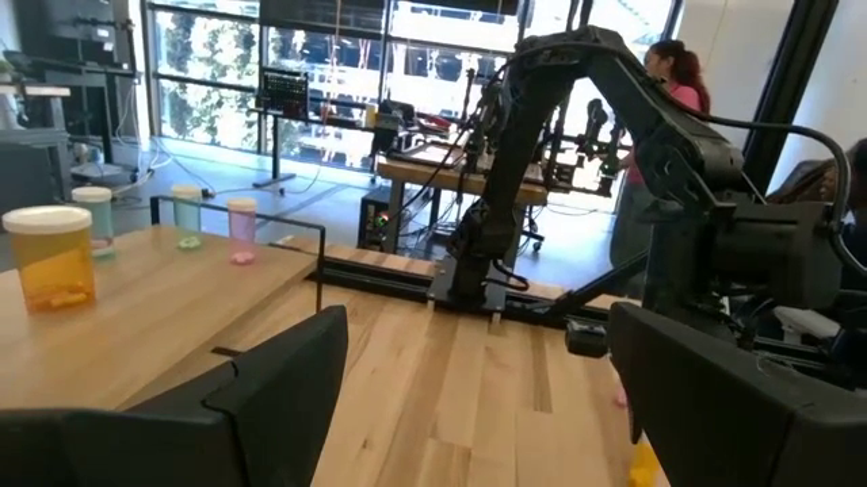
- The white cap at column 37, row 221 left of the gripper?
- Yes
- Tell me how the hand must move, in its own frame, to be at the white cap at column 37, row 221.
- Left by 27.7 cm, down by 2.7 cm and forward by 18.0 cm
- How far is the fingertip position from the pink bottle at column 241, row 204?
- 36.4 cm
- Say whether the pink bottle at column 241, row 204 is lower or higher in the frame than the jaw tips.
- Higher
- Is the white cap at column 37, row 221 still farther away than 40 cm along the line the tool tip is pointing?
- No
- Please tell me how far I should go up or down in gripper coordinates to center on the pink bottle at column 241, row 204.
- Down by 4.7 cm
